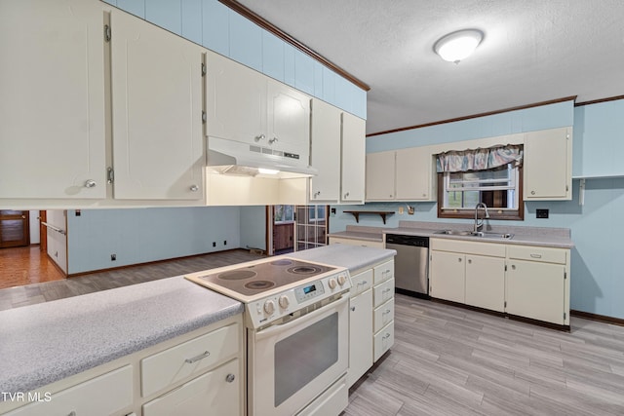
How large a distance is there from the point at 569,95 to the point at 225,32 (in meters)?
3.65

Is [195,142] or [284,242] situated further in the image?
[284,242]

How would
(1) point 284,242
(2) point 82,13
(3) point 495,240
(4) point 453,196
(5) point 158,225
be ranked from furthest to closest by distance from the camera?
(1) point 284,242 → (5) point 158,225 → (4) point 453,196 → (3) point 495,240 → (2) point 82,13

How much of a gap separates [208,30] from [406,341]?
300 cm

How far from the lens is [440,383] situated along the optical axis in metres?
2.12

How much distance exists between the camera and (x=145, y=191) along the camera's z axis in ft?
4.22

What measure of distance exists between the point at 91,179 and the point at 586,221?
4597 millimetres

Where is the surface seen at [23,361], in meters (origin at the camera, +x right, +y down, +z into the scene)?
(-0.85, 0.46, 0.82)

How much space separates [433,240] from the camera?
3.65 metres

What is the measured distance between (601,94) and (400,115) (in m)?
2.10

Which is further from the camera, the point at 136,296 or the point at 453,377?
the point at 453,377

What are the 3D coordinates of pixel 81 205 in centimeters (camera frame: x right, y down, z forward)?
(-94, -1, 112)

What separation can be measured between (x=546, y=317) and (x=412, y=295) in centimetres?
144

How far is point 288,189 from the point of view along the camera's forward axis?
234 cm

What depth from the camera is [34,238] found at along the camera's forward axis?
7.88 m

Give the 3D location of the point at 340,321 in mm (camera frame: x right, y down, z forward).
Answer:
(184, 724, 1770)

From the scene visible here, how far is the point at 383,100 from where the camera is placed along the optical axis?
327 cm

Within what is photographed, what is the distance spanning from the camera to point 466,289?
344cm

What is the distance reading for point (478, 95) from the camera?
10.1 ft

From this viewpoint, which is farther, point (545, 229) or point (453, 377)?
point (545, 229)

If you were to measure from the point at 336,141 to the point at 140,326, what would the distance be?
1961 mm

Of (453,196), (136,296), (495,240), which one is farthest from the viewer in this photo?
(453,196)

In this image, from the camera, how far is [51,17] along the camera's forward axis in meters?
1.03
